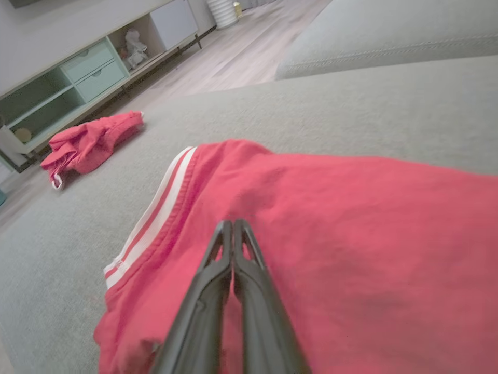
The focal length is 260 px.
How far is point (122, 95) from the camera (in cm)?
247.0
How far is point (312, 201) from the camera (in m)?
0.117
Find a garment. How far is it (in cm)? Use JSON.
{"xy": [83, 144], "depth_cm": 40.8}
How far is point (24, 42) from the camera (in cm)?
176.6
